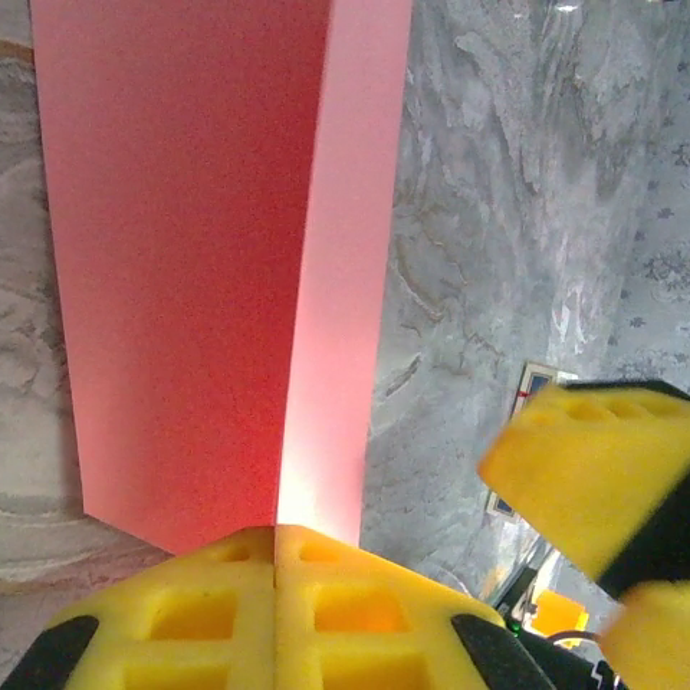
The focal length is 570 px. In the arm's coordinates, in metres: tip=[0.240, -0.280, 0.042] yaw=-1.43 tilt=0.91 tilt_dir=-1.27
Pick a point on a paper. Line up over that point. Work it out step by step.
Paper: at (199, 273)
Where the gripper would land: (154, 496)
Gap right in the picture ≈ -0.009 m (as if seen from straight overhead; perspective puts the point's pixel right of the landing spot)
Gap up in the picture ≈ 0.049 m
Picture right, in the arm's axes = (cos(yaw), sin(yaw)) = (cos(-1.43), sin(-1.43)) = (0.140, -0.990)
Picture up, in the arm's axes = (-sin(yaw), cos(yaw)) = (0.990, 0.140)
Move = gap right * picture right + gap up * picture up = -0.009 * (0.140, -0.990) + 0.049 * (0.990, 0.140) = (0.047, 0.016) m
New position = tip + move = (0.240, -0.280) + (0.047, 0.016) = (0.287, -0.264) m
Length of the move = sqrt(0.047^2 + 0.016^2) = 0.050 m
Lined up before the move (within 0.02 m)? 0.050 >= 0.02, so no
